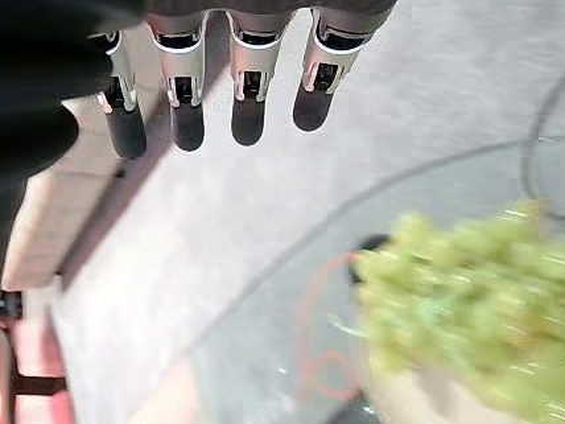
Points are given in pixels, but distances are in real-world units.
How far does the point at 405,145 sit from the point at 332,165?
0.603 feet

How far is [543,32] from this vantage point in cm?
75.7

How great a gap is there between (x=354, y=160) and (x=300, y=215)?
199mm

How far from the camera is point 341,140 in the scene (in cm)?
101.4

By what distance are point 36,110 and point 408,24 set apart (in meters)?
0.965

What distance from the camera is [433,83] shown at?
872 mm

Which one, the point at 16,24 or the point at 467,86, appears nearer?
the point at 16,24

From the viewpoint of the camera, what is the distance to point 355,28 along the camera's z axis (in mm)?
115

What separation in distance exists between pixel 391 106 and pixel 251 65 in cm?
83.3

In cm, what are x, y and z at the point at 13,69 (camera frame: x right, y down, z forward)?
(-3.8, -2.1, 5.7)

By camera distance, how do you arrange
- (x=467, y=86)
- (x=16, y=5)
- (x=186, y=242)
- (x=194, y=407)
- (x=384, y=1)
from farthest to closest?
(x=186, y=242)
(x=467, y=86)
(x=194, y=407)
(x=384, y=1)
(x=16, y=5)

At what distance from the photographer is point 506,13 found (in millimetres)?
794

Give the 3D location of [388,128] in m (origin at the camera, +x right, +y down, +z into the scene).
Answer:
(0.218, -0.171, 0.932)

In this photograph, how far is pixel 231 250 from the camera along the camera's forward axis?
4.205 feet

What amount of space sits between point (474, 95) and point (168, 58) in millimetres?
794

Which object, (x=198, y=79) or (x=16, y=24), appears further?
(x=198, y=79)

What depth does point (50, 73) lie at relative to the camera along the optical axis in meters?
0.064

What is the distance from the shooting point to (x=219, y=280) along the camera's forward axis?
1.321 meters

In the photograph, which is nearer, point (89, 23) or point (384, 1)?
point (89, 23)

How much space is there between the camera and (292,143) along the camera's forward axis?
1.124m

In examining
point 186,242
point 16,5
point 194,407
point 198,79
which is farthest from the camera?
point 186,242

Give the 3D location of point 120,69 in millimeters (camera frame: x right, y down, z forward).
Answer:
(-54, -47, 137)

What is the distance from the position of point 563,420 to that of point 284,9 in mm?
289
